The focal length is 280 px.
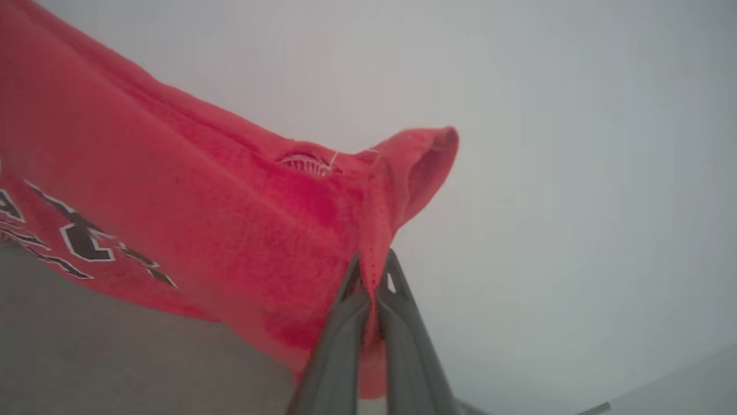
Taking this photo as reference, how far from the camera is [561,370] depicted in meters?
0.353

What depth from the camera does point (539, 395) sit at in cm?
37.8

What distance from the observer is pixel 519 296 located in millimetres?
355

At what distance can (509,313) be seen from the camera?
1.160 feet

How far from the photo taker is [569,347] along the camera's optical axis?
0.349m

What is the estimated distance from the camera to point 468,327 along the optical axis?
0.363m

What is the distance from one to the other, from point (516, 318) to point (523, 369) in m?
0.071

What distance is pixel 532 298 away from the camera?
35.4 cm

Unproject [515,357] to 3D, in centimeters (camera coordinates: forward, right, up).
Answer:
(35.6, 18.8, -18.9)

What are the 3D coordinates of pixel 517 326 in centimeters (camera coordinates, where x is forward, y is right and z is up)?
(35.2, 18.7, -14.8)

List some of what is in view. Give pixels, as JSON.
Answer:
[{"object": "lettering", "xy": [81, 242]}, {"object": "garment", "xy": [190, 202]}]

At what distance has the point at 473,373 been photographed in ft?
1.237
